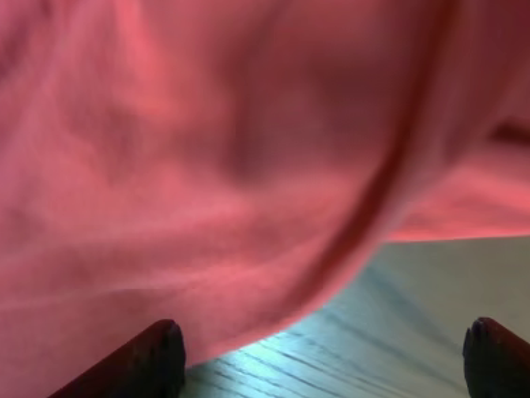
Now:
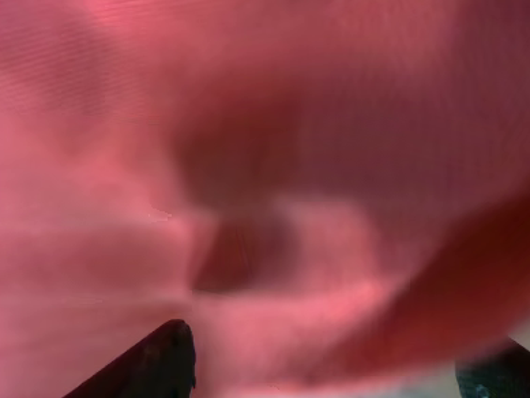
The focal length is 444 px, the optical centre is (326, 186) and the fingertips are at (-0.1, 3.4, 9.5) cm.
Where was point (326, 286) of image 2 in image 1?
[275, 256]
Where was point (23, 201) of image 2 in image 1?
[80, 218]
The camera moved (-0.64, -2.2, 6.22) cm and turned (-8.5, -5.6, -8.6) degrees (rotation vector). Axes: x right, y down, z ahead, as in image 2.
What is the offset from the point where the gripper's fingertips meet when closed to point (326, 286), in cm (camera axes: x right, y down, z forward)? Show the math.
In image 1: (275, 256)
Lens distortion: small
Without the rotation = (275, 256) rotated by (8.5, 5.6, 8.6) degrees = (314, 184)
Shift in y = 184 - 286 = -102 px
Pixels from centre = 184 - 186 = -2 px
Depth = (focal length * move down - pixels from centre * move ahead) / shift = (444 * (-2.2) - (-2) * 6.22) / (-102) = (-976.8 - (-12.44)) / (-102) = -964.36 / (-102) = 9.5 cm
Right of the camera = (x - centre x) * depth / focal length = (326 - 326) * 9.5 / 444 = 0.0 cm
Down from the camera = (y - centre y) * depth / focal length = (286 - 186) * 9.5 / 444 = 2.1 cm
Offset = (right, down, depth) - fingertips = (0.0, 2.1, 9.5) - (-0.1, 3.4, 9.5) = (0.1, -1.3, 0.0) cm
If I closed now, would that point be between the fingertips? maybe
